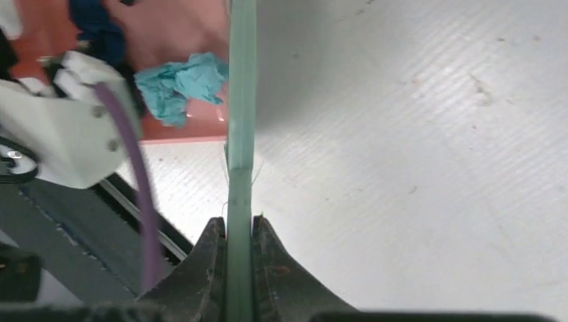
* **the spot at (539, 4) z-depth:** 9.2 in.
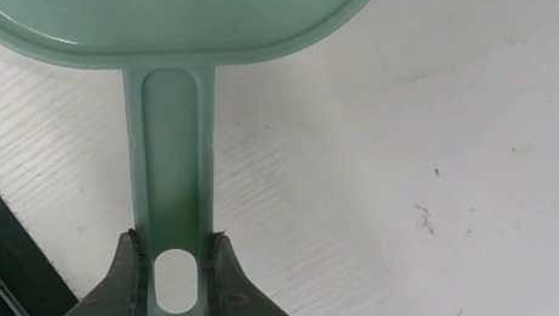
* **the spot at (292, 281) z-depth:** 10.3 in.
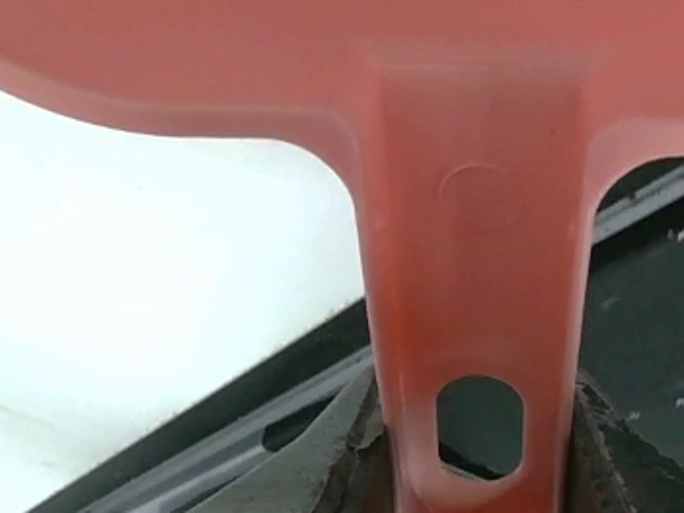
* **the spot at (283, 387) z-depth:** 11.6 in.
